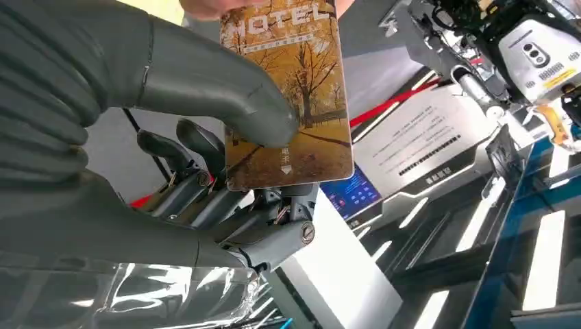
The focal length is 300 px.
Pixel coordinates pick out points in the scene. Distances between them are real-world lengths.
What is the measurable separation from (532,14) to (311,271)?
288.0 centimetres

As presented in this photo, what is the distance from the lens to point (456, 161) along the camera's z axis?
268.42 inches

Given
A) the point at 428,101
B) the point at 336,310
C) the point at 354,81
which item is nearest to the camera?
the point at 336,310

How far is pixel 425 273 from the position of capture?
4.004m

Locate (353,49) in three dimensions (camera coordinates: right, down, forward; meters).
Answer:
(0.698, -1.322, 3.320)

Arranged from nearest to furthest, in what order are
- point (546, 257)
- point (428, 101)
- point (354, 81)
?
point (546, 257), point (354, 81), point (428, 101)

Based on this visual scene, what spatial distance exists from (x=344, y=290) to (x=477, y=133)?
16.648ft

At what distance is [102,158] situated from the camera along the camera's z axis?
212.6 cm

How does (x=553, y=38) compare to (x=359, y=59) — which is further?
(x=359, y=59)

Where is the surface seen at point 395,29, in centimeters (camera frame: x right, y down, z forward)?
(122.2, -160.7, 344.1)

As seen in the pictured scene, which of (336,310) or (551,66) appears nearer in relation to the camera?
(551,66)

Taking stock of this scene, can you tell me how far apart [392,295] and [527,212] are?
1.945 metres

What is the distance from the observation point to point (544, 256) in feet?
7.913

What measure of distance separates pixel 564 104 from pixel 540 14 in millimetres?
460

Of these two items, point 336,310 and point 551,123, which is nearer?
point 551,123

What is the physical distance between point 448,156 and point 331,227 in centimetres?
453.5

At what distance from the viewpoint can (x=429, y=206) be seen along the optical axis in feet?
23.225

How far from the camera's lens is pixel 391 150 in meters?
7.589

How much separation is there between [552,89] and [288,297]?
11.051 feet

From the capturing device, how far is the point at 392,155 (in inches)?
299.74

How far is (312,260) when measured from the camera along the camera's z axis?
3.418m

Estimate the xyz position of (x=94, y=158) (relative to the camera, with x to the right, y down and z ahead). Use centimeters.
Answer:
(-138.0, -6.0, 206.6)

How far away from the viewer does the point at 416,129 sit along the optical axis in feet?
23.405
